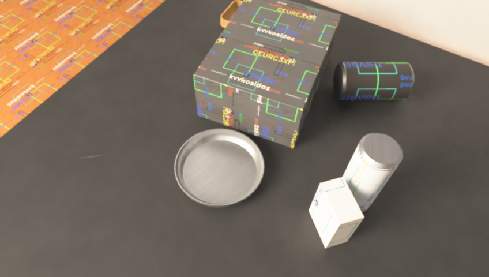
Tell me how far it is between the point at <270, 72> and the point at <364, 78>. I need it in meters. ~0.17 meters
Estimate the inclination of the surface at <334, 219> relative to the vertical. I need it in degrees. ~1 deg
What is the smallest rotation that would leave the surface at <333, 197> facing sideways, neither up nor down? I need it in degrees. ~90 deg
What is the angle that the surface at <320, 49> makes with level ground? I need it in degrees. ~0 deg
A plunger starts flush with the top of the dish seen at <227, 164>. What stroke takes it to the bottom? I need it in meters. ~0.02 meters
